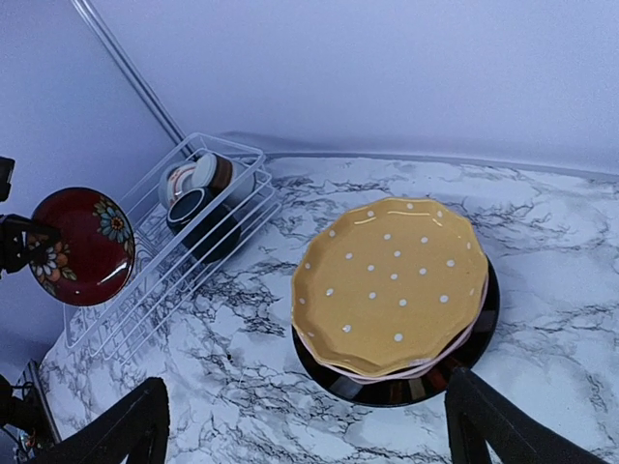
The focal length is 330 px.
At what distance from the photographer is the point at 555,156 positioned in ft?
1.18

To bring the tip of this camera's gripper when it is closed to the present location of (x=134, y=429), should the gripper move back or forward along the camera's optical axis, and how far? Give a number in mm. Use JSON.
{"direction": "back", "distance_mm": 24}

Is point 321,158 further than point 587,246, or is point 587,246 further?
point 321,158

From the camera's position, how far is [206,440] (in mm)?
327

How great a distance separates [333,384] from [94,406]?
0.43m

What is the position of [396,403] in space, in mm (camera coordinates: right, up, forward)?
(82, -151, 255)

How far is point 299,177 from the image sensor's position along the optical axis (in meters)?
0.59

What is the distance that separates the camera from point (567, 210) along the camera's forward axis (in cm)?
31.7

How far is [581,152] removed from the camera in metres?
0.33

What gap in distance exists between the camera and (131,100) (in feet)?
2.50

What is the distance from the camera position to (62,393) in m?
0.48

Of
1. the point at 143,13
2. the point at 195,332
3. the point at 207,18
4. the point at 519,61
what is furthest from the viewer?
the point at 143,13

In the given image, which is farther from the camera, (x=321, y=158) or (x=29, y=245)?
(x=321, y=158)

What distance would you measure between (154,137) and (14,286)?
21.21 inches

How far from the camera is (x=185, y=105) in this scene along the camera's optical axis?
759 mm

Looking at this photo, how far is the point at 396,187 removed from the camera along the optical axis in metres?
0.47

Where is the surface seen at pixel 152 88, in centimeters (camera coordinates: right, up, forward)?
(-39.7, 37.4, 77.1)

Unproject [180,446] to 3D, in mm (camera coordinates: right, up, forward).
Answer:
(-150, -267, 332)

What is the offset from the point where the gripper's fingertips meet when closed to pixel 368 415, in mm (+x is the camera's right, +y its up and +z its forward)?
(62, -127, 188)

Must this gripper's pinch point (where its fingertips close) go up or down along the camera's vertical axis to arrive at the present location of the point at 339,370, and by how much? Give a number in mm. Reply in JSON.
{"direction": "down", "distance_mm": 72}

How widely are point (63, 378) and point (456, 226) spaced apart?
73.9 cm

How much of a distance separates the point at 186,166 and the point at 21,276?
1.643 ft

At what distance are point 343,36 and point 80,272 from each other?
0.48 m

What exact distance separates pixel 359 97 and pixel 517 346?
40.8 centimetres

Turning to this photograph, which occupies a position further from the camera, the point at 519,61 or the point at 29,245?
the point at 29,245

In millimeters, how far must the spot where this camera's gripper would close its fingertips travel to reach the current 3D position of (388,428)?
231

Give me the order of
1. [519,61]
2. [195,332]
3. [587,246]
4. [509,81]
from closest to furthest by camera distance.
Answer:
[587,246], [519,61], [509,81], [195,332]
